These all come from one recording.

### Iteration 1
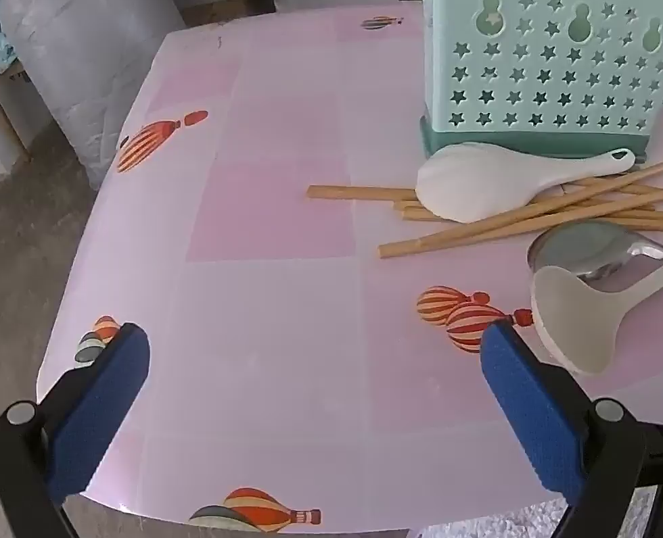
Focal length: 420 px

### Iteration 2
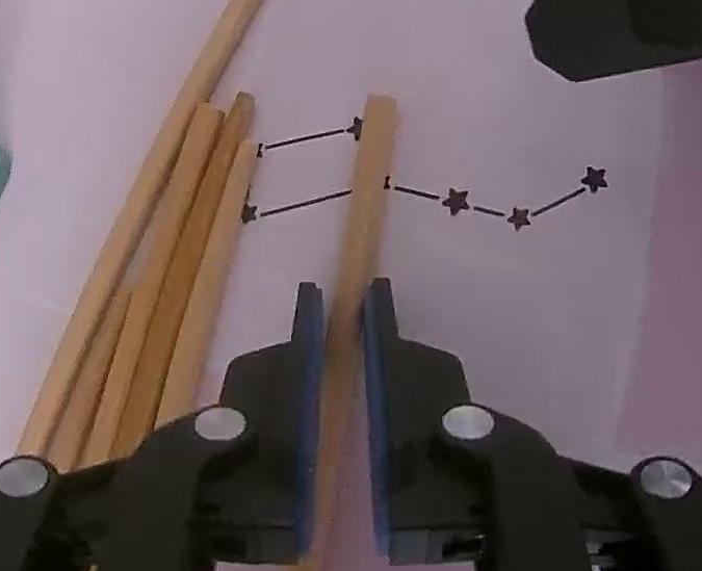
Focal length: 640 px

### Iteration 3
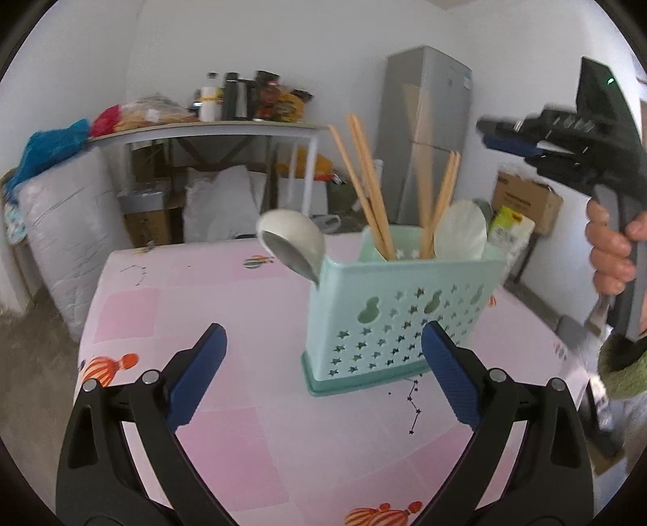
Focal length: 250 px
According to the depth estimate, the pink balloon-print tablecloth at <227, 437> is 15.5 cm from the camera.
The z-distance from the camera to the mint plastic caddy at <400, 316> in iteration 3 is 17.8 cm.
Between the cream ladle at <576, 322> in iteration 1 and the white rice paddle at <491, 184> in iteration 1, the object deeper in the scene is the white rice paddle.
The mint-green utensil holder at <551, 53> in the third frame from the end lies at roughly 20.6 cm from the camera.
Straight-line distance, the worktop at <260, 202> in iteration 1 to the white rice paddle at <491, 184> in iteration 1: 14.9 cm.
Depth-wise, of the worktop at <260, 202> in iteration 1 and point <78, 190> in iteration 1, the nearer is the worktop at <260, 202> in iteration 1.
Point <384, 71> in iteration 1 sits 36.4 cm from the camera.
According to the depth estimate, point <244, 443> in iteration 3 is 15.4 cm from the camera.
